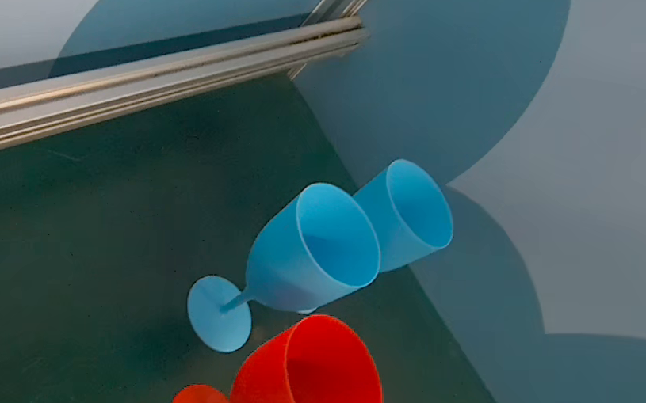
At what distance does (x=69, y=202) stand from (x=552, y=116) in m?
0.546

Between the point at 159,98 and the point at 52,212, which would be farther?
the point at 159,98

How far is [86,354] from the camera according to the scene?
1.307ft

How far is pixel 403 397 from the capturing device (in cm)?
65.4

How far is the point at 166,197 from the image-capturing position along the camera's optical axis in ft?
1.751

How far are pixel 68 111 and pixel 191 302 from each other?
200mm

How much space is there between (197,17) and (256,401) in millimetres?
384

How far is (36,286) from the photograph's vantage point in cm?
39.3

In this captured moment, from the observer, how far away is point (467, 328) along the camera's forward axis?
84.2 centimetres

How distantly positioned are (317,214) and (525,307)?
1.461 ft

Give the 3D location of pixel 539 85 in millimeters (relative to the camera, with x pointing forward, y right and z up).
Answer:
(718, 223, 113)

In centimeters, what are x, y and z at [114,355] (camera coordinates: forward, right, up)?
(41.5, -17.5, -12.2)

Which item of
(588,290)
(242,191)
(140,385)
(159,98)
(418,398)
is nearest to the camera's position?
(140,385)

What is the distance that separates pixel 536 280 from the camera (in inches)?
30.62

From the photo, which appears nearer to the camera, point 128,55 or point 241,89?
point 128,55

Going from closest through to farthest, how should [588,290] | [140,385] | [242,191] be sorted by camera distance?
[140,385]
[242,191]
[588,290]

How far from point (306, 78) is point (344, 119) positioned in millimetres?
81

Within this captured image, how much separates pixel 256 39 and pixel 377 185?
8.93 inches

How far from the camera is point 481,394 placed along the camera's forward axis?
0.771 m

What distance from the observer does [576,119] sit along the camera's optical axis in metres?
0.710

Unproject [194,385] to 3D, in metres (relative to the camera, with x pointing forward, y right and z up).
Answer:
(0.457, -0.114, -0.155)

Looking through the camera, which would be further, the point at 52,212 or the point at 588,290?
the point at 588,290

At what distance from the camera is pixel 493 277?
80.2 centimetres
